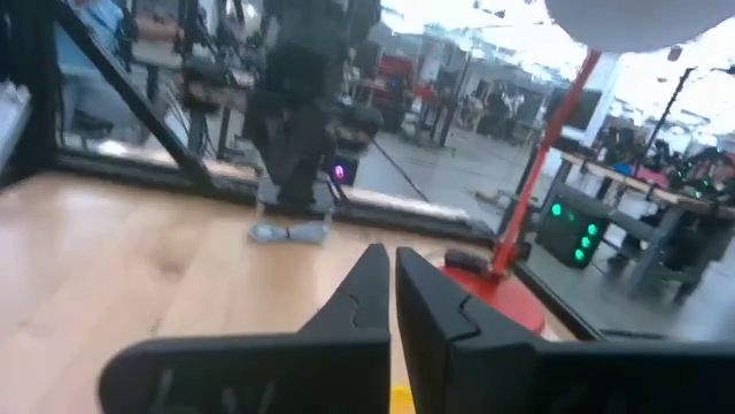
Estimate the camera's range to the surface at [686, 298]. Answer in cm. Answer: About 342.7 cm.
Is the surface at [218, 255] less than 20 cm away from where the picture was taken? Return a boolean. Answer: False
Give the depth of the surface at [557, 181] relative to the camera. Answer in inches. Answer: About 152.0 in.
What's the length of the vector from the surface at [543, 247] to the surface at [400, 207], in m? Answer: About 3.404 m.
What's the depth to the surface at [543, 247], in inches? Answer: About 144.2 in.
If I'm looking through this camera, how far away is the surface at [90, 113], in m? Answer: About 1.836 m.
